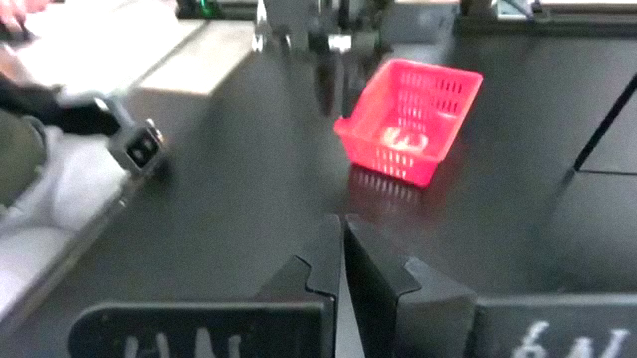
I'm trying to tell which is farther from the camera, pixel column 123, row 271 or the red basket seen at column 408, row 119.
red basket seen at column 408, row 119
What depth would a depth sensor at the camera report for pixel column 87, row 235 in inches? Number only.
15.3
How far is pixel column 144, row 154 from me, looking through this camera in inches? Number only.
16.7
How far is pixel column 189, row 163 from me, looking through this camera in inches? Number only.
18.2
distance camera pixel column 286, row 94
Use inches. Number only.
22.1
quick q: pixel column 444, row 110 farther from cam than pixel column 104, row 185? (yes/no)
no
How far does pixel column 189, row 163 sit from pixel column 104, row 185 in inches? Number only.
9.0
